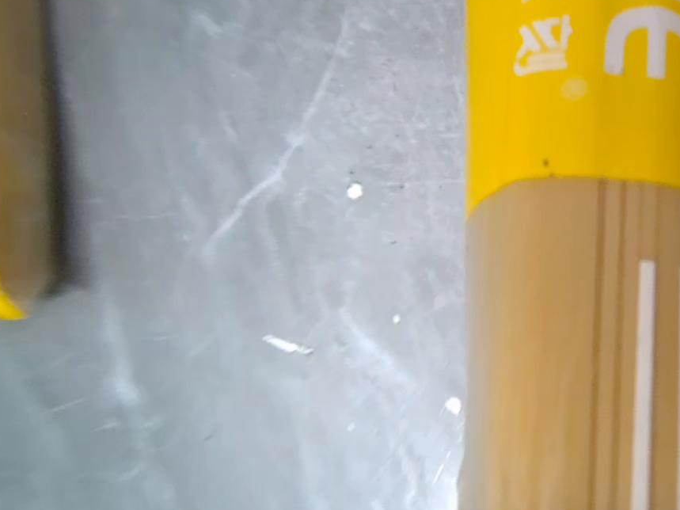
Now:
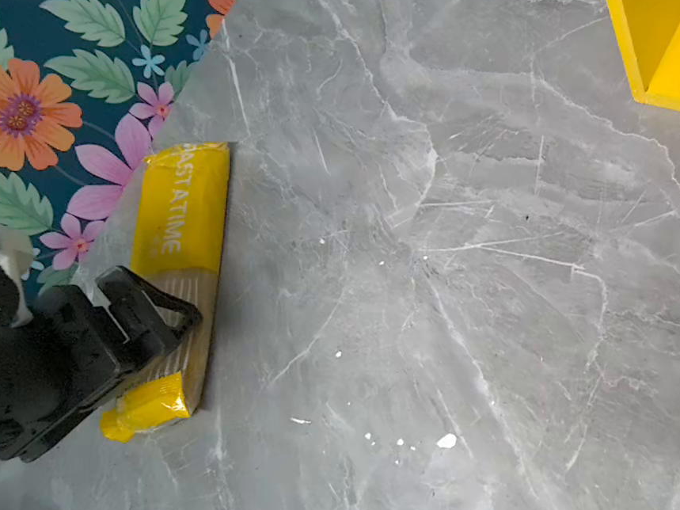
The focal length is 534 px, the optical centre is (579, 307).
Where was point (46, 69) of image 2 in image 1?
out of view
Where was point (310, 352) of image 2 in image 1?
[285, 179]
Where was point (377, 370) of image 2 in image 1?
[460, 242]
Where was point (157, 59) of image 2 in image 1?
out of view
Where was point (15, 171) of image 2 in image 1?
out of view
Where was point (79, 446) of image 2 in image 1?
out of view
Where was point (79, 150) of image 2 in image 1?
out of view
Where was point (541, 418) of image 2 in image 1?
out of view
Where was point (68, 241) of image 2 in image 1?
out of view
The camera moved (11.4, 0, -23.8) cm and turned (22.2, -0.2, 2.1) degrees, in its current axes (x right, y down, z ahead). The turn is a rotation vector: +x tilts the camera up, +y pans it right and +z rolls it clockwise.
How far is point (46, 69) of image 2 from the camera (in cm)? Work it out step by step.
Match in image 1: out of view, so can't triangulate
Depth by eye ≈ 55.9 cm
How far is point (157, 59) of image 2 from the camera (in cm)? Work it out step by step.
Match in image 1: out of view, so can't triangulate
Depth by eye ≈ 64.7 cm
